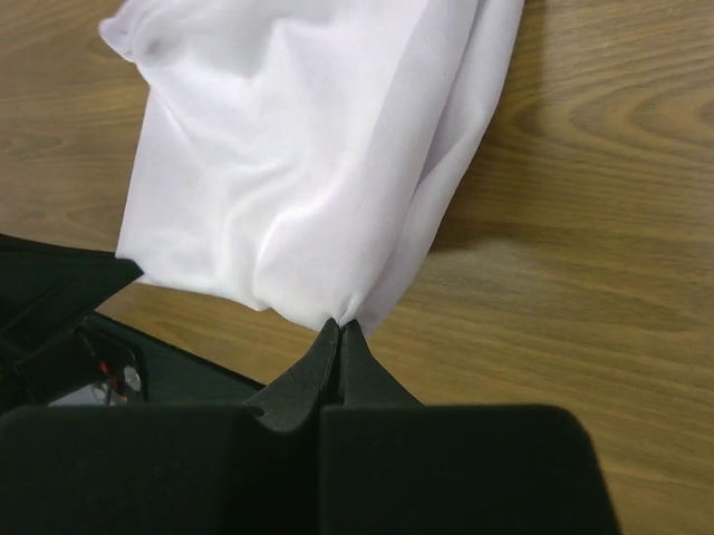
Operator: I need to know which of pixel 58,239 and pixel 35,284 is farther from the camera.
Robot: pixel 58,239
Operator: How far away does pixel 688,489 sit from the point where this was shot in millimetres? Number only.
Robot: 181
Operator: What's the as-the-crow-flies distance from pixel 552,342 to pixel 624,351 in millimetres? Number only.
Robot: 28
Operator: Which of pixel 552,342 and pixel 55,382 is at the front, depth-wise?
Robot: pixel 552,342
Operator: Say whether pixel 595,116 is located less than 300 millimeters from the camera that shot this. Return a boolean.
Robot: true
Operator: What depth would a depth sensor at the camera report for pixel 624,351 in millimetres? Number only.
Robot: 179
